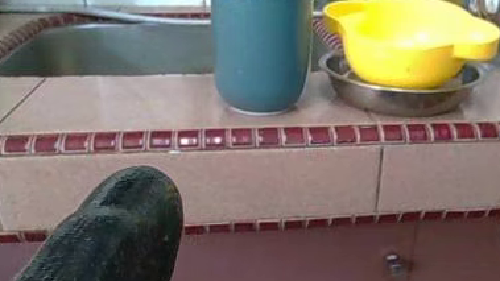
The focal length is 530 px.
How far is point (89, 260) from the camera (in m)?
0.068
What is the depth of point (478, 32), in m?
0.420
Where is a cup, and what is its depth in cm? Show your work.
Pixel: (263, 46)
Edges: (213, 46), (312, 46)
Size in pixels = 312 − 213 = 99 px
True size ≈ 7.6 cm
Distance = focal length × true size / size in pixels = 530 × 7.6 / 99 = 40.7 cm
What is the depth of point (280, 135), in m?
0.397
